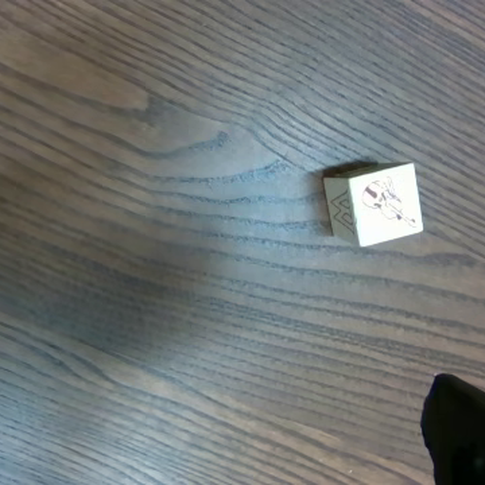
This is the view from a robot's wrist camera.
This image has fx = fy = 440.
Before I do anything, I need to know how wide the whitish picture cube @ (372,194) is.
[A] 22mm
[B] 38mm
[C] 12mm
B
How far off is the whitish picture cube @ (372,194) from whoever took this picture?
[A] 188mm
[B] 301mm
[C] 117mm
A
